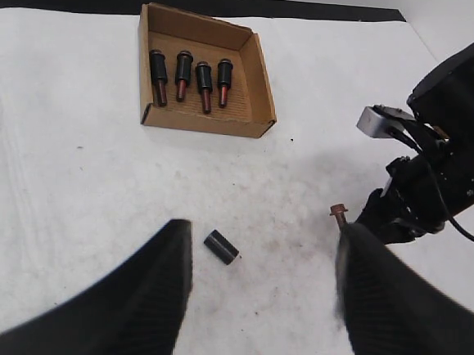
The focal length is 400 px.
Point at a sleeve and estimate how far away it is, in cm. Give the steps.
Pixel: (221, 248)
Opposite edges: (208, 234), (233, 259)
Span in the image = sqrt((233 - 208)**2 + (259 - 234)**2) = 35 px
Actual span ~ 3.4 cm
Depth = focal length * actual span / span in the image = 400 * 3.4 / 35 = 38.9 cm
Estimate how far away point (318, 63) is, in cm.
65.6
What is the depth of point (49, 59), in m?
0.438
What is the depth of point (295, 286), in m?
0.426
